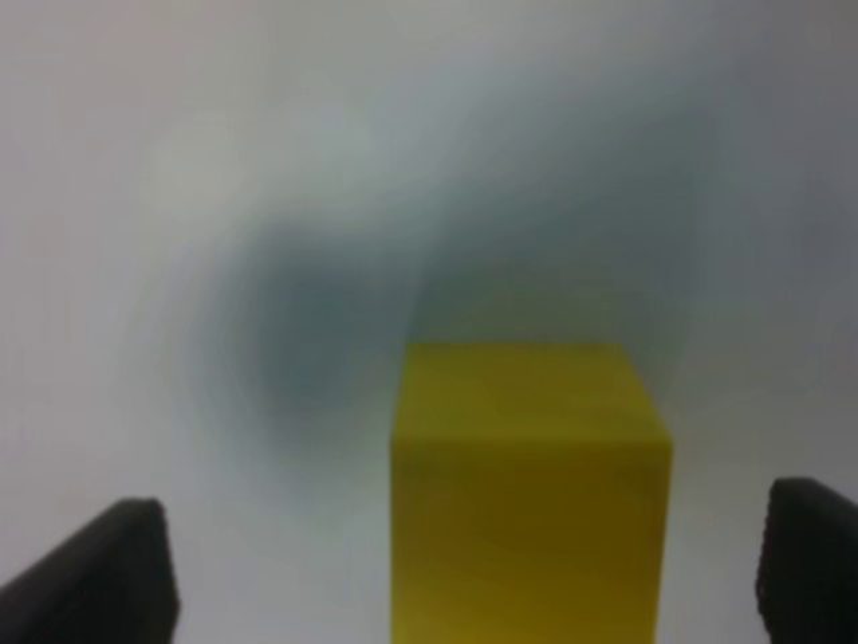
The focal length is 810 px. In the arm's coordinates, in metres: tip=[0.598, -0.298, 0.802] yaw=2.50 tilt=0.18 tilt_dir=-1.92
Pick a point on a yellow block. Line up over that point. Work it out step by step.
Yellow block: pixel (530, 482)
Where the gripper would land: (448, 526)
Error right in the picture ≈ 0.012 m
Error up in the picture ≈ 0.009 m
Picture right, in the arm's axes = (cos(yaw), sin(yaw)) = (cos(2.50), sin(2.50)) = (-0.801, 0.598)
Picture up, in the arm's axes = (-sin(yaw), cos(yaw)) = (-0.598, -0.801)
Move = error right × picture right + error up × picture up = 0.012 × (-0.801, 0.598) + 0.009 × (-0.598, -0.801) = (-0.015, 0.000) m
Goal = tip + move = (0.598, -0.298) + (-0.015, 0.000) = (0.583, -0.298) m
Length of the move = √((-0.015)² + 0.000²) = 0.015 m
Lined up already (within 0.02 m)? 0.015 < 0.02, so yes
